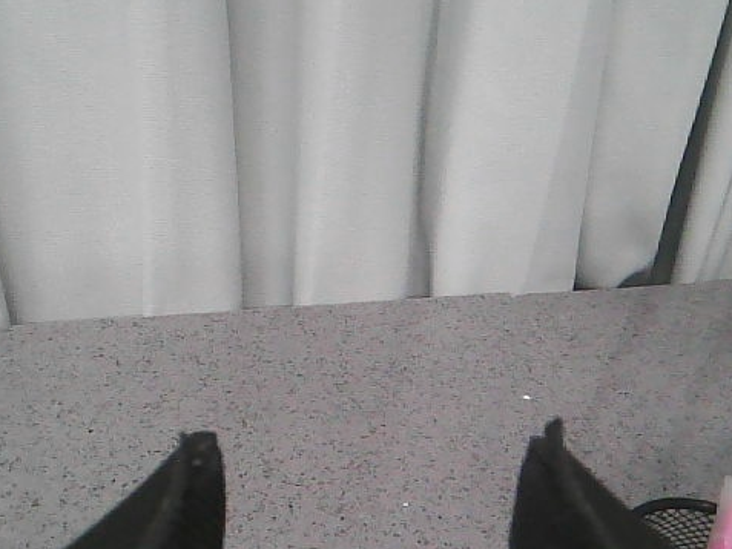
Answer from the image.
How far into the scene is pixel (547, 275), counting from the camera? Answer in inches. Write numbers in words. twenty-five inches
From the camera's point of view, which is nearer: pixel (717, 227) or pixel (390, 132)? pixel (390, 132)
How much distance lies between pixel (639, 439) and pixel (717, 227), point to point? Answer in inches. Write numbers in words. ten inches
